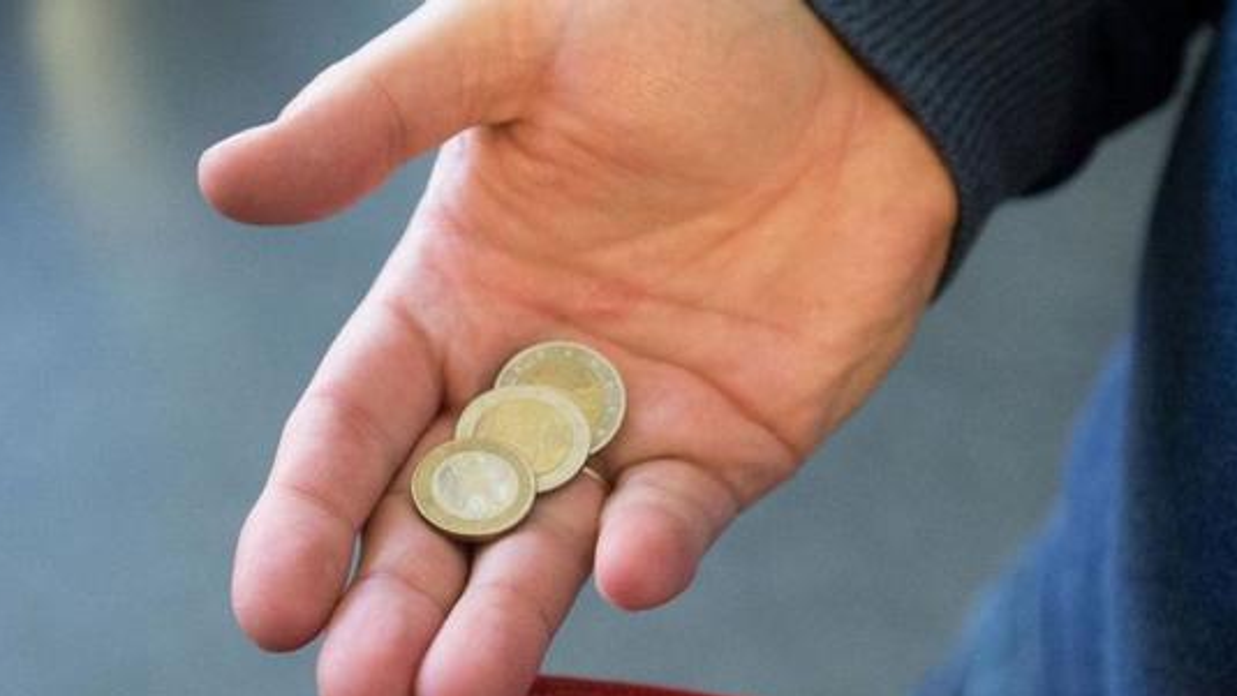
How long would the coin seen at (532, 428) be if I held it up to a ruler?
=> It's about 1.0 inches long.
Estimate the distance between the camera and the coin seen at (532, 428).
=> The depth is 18.3 inches.
